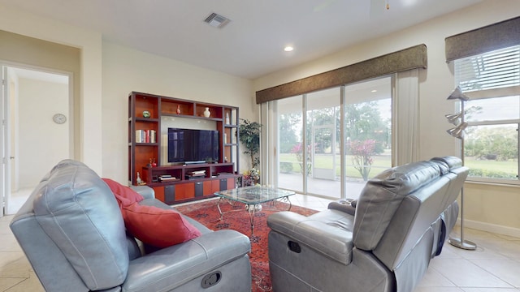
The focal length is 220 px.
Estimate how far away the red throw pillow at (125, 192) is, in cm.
195.0
